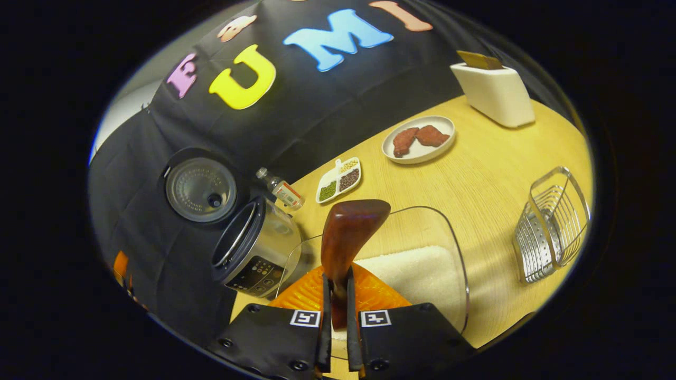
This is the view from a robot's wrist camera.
Estimate the camera's range to the small bottle at pixel (282, 192).
About 53.9 centimeters from the camera.
So how far is the dark wooden spoon at pixel (348, 233) from the small bottle at pixel (282, 192)?
It's about 49.3 centimeters.
Give the 3D distance separating the spot at (385, 168) and the rice cooker at pixel (248, 248).
Somewhere around 37.5 centimeters.
As seen in the photo, which lies farther from the camera: the spot at (360, 230) or the rice cooker at pixel (248, 248)?
It would be the rice cooker at pixel (248, 248).
What distance separates the spot at (369, 201) from the camera?
It's roughly 9.0 centimeters from the lens.
